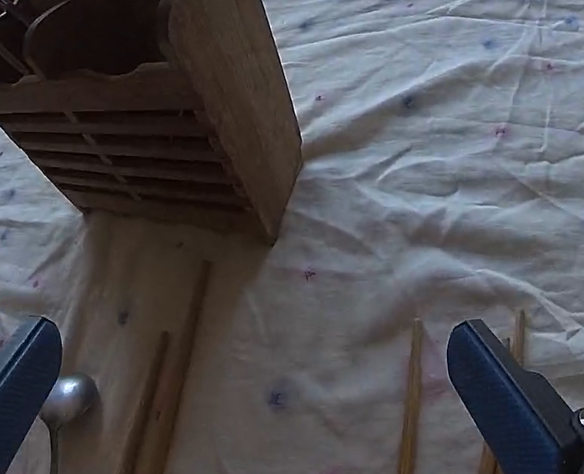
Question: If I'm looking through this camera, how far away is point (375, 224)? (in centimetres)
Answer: ~23.1 centimetres

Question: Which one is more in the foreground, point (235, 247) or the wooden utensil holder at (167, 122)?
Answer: the wooden utensil holder at (167, 122)

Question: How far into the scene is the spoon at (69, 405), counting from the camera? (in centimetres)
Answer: ~20.9 centimetres

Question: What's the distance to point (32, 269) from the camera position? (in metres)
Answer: ~0.269 metres

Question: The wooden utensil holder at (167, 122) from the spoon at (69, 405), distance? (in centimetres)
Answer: ~15.3 centimetres

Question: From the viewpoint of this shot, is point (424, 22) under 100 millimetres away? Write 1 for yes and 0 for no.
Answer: 0

